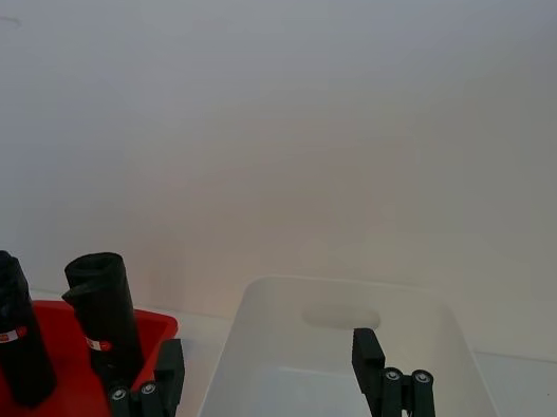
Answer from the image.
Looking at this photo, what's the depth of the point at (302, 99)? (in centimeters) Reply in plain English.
Close to 40.9cm.
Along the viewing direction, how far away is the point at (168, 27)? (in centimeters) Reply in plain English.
About 40.1cm.
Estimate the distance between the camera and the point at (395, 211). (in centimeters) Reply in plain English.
The camera is 44.1cm from the point at (395, 211).
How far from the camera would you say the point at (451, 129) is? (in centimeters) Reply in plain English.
Roughly 39.9cm from the viewpoint.
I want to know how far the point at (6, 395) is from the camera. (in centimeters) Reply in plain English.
The depth is 39.9cm.
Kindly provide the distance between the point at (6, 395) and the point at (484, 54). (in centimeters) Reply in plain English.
Somewhere around 55.5cm.
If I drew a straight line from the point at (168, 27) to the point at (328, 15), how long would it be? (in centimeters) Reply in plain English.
It's about 15.3cm.
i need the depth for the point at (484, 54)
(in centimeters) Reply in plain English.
Depth: 37.0cm.
